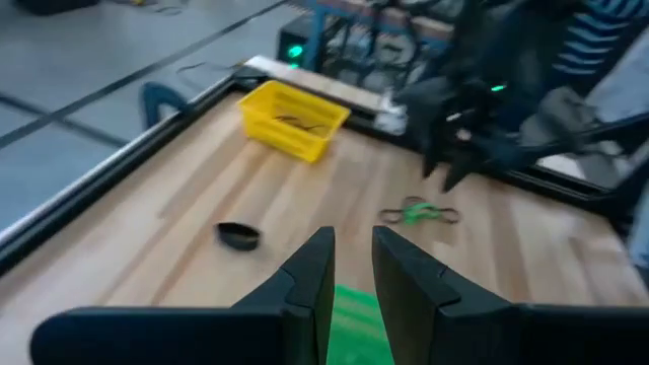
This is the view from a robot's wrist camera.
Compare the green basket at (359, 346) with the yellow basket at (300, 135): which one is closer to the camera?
green basket
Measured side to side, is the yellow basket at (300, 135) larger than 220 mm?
no
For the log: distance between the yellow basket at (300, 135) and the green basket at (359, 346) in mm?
294
